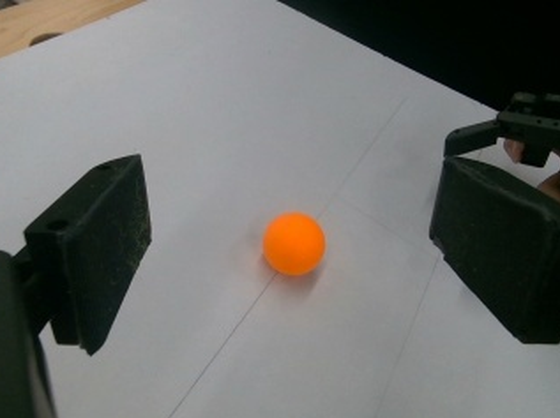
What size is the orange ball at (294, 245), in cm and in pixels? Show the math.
Physical size ~ 3.8 cm
Edges: (294, 212), (294, 274)
Size in the image = 274 - 212 = 62 px
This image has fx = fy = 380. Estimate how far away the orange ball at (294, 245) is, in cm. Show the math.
Depth = focal length * physical size / size in the image = 380 * 3.8 / 62 = 23.3 cm
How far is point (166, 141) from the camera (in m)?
0.305
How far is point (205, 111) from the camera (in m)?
0.336
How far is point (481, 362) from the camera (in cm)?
24.6
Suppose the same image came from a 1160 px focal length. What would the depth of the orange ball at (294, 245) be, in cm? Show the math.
Depth = focal length * physical size / size in the image = 1160 * 3.8 / 62 = 71.1 cm
